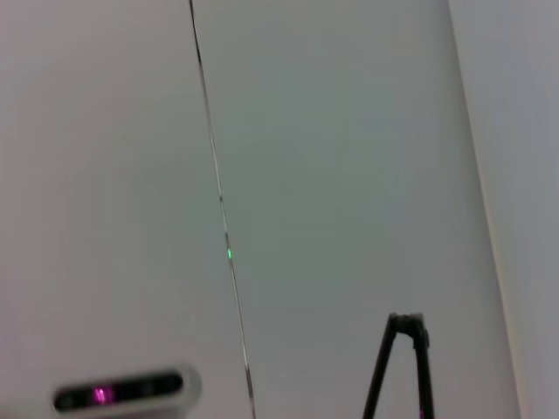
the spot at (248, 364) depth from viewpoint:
0.776m
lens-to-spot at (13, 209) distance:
0.735m
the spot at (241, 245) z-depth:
0.784m
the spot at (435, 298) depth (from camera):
0.830m
